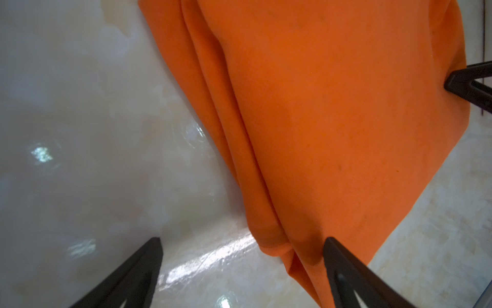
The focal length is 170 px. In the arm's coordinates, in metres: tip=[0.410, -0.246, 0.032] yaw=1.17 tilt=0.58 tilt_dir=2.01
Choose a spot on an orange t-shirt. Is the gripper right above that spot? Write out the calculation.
Orange t-shirt: pixel (335, 123)
Where the gripper would land: (231, 230)
Error right in the image ≈ 0.062 m
Error up in the image ≈ 0.066 m
Image right, in the arm's axes = (cos(yaw), sin(yaw)) = (cos(1.17), sin(1.17)) = (0.390, 0.921)
Image up, in the arm's axes = (-sin(yaw), cos(yaw)) = (-0.921, 0.390)
Move = error right × image right + error up × image up = 0.062 × (0.390, 0.921) + 0.066 × (-0.921, 0.390) = (-0.037, 0.083) m
Target = tip + move = (0.410, -0.246) + (-0.037, 0.083) = (0.373, -0.163) m
Distance to move = √((-0.037)² + 0.083²) = 0.091 m
Lined up (within 0.02 m)? 0.091 ≥ 0.02, so no
